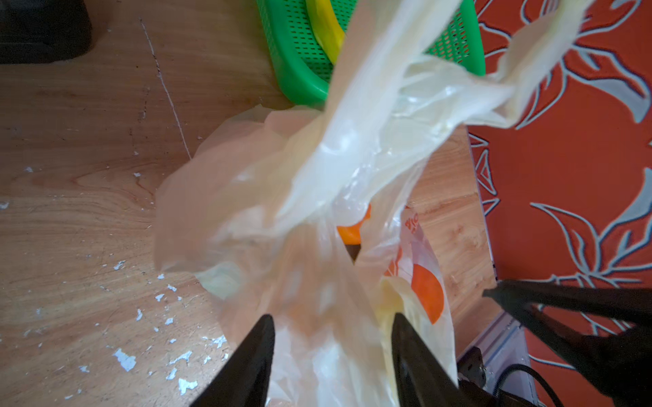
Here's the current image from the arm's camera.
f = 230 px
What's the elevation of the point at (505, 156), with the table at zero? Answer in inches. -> 1.2 in
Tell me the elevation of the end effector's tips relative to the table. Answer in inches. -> 7.2 in
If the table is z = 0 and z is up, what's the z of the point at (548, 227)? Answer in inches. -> 3.3 in
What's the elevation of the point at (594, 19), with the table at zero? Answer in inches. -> 7.9 in
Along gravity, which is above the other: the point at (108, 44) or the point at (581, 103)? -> the point at (581, 103)
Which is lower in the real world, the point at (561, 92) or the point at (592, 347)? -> the point at (561, 92)
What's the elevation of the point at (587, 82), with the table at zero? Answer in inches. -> 7.0 in
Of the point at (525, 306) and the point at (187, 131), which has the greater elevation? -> the point at (525, 306)
